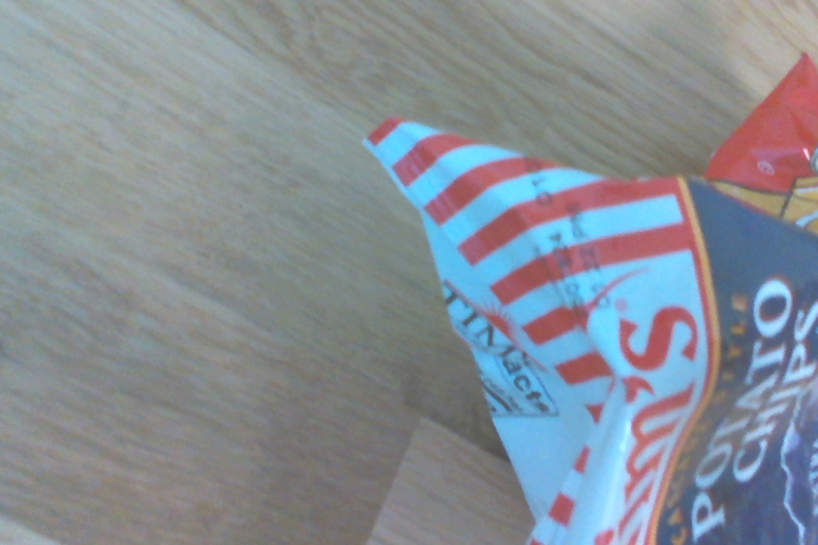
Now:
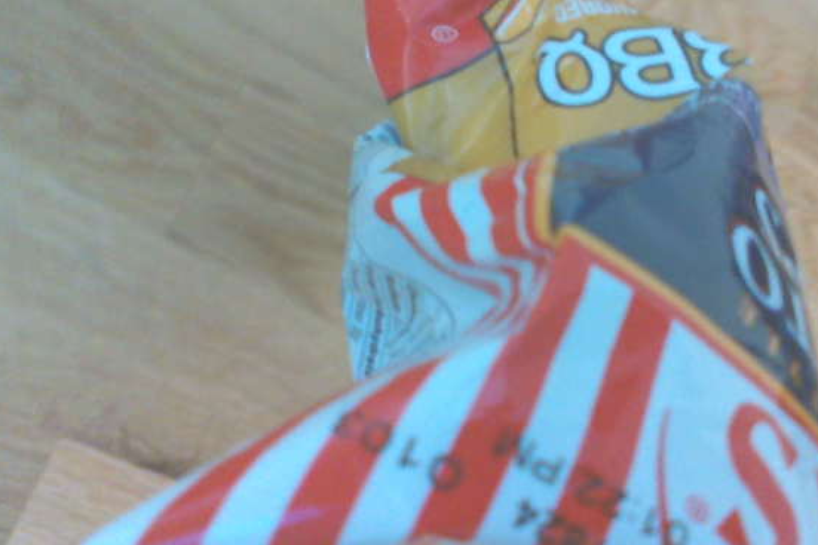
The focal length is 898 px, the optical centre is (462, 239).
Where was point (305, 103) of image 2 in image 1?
[623, 88]
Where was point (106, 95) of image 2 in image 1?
[453, 80]
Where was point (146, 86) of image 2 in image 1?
[486, 71]
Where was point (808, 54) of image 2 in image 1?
out of view
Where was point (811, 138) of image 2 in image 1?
out of view
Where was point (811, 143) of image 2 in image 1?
out of view
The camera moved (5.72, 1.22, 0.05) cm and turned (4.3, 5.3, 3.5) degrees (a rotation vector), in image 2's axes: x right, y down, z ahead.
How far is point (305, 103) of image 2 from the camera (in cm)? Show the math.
In image 1: (623, 88)
Lens distortion: small
Corrected for the turn = (623, 88) rotated by (-4.3, -5.3, -3.5) degrees = (530, 151)
Disparity in x = 530 − 305 = 225 px
Pixels from centre = 530 − 462 = 68 px
Depth = (focal length × move right − pixels from centre × move ahead) ÷ disparity = (898 × 5.72 − 68 × 0.05) ÷ 225 = (5136.56 − 3.4) ÷ 225 = 5133.16 ÷ 225 = 22.8 cm
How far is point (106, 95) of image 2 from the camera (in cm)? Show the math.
In image 1: (453, 80)
Lens distortion: small
Corrected for the turn = (453, 80) rotated by (-4.3, -5.3, -3.5) degrees = (363, 151)
Disparity in x = 363 − 106 = 257 px
Pixels from centre = 363 − 462 = -99 px
Depth = (focal length × move right − pixels from centre × move ahead) ÷ disparity = (898 × 5.72 − (-99) × 0.05) ÷ 257 = (5136.56 − (-4.95)) ÷ 257 = 5141.51 ÷ 257 = 20.0 cm
